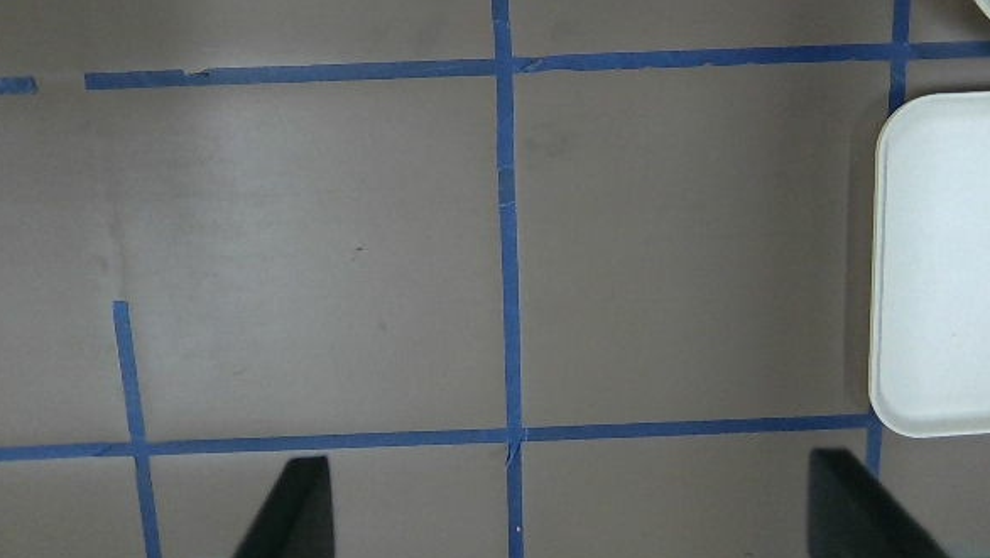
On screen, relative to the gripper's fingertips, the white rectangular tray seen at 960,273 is higher.
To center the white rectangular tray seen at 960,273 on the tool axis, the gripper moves 27.4 cm to the right and 3.3 cm down.
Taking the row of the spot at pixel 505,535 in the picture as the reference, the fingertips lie above it.
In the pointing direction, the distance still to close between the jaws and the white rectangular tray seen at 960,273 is 33.6 cm.
